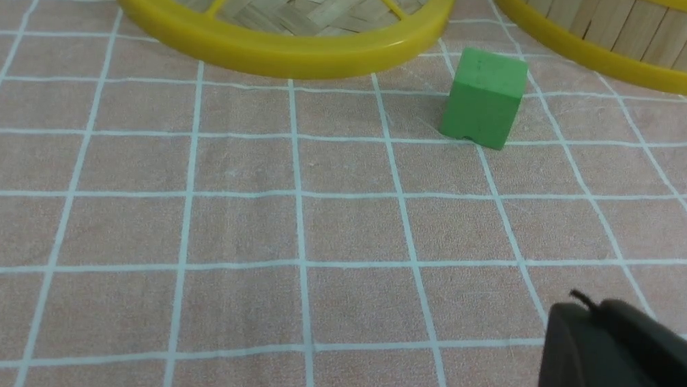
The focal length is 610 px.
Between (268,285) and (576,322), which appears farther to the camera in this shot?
(268,285)

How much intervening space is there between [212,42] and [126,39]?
0.172 ft

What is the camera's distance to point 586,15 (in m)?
0.373

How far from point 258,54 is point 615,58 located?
0.216 meters

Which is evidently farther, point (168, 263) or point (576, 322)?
point (168, 263)

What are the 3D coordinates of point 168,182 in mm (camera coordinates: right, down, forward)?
(-77, -5, 272)

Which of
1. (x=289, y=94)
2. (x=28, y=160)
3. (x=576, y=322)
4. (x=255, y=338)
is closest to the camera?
(x=576, y=322)

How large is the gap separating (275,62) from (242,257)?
0.408 ft

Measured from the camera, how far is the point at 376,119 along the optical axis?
1.057ft

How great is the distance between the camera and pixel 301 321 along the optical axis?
0.761 feet

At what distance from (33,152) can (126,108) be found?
1.88 inches

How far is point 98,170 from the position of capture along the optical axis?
27.0cm

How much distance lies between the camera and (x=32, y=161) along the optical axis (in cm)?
26.9

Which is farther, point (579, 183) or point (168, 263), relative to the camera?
point (579, 183)

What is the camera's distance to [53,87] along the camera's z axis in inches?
12.02

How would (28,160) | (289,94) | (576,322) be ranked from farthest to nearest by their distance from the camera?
(289,94), (28,160), (576,322)

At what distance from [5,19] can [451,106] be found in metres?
0.245

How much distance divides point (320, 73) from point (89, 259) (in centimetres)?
15.9

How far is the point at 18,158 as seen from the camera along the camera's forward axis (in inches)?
10.60

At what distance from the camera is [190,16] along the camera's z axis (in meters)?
0.331

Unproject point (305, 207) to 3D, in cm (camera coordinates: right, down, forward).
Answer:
(-1.7, 0.6, 27.2)

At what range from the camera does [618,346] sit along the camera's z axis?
98 millimetres

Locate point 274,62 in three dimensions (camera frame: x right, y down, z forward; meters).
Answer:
(-0.037, -0.070, 0.328)
